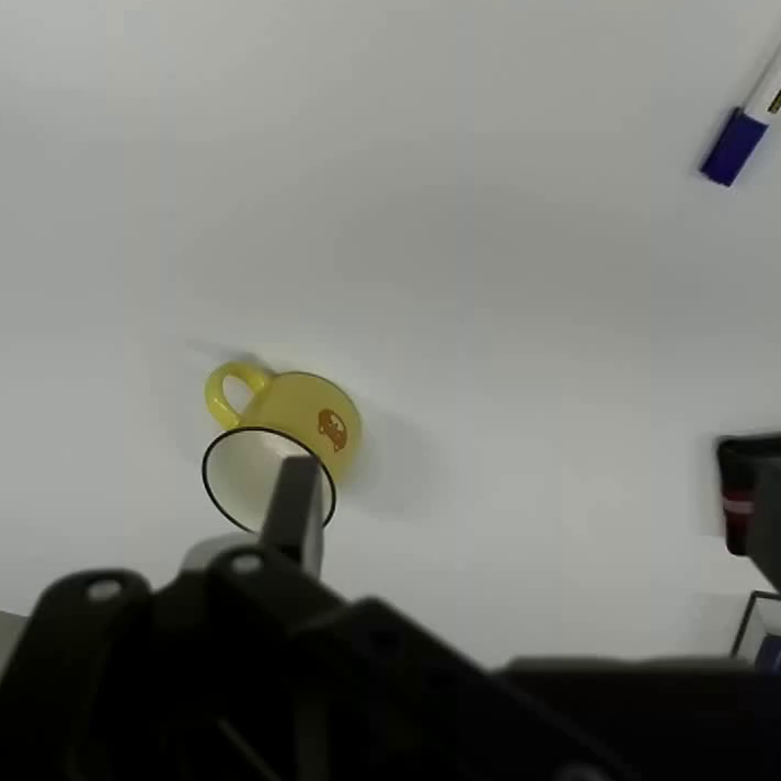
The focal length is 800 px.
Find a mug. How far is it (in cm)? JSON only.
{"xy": [301, 421], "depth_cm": 54.1}
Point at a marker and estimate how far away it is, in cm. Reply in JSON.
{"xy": [754, 116], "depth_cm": 42.5}
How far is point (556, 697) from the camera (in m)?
0.090
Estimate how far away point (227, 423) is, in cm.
54.1
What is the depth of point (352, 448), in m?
0.585
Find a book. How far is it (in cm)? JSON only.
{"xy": [778, 645], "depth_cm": 60.1}
